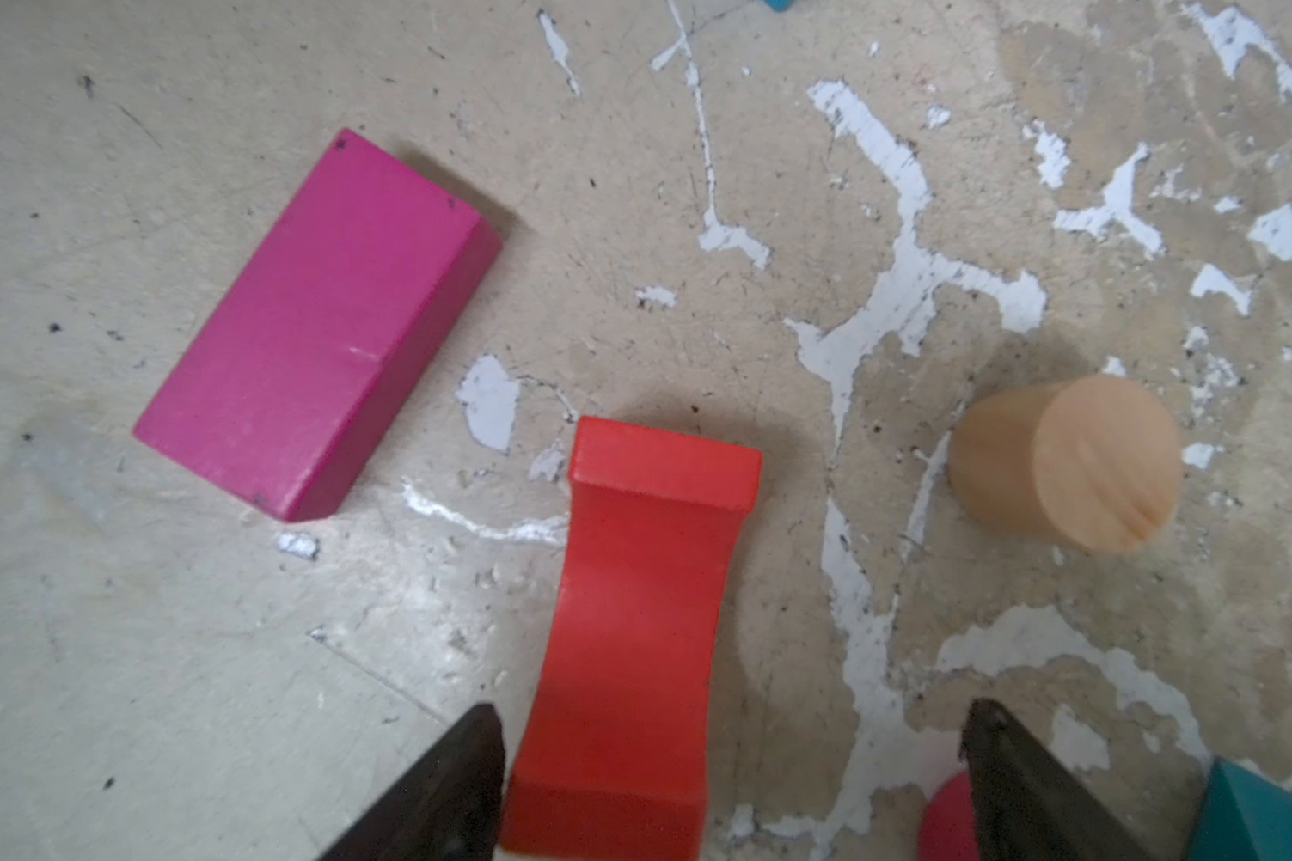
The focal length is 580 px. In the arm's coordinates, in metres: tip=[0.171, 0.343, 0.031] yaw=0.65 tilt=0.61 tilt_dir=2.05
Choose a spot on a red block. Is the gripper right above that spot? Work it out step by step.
Red block: pixel (636, 638)
Where the gripper would land: (712, 692)
Offset right in the picture ≈ -0.015 m
Offset up in the picture ≈ 0.015 m
Picture right, in the arm's axes = (cos(yaw), sin(yaw)) = (cos(0.65), sin(0.65)) = (0.796, 0.605)
Picture up, in the arm's axes = (-sin(yaw), cos(yaw)) = (-0.605, 0.796)
Move = offset right × picture right + offset up × picture up = -0.015 × (0.796, 0.605) + 0.015 × (-0.605, 0.796) = (-0.021, 0.003) m
New position = tip + move = (0.171, 0.343) + (-0.021, 0.003) = (0.150, 0.346) m
Distance to move = √((-0.021)² + 0.003²) = 0.021 m
Lined up (within 0.02 m)? 0.021 ≥ 0.02, so no
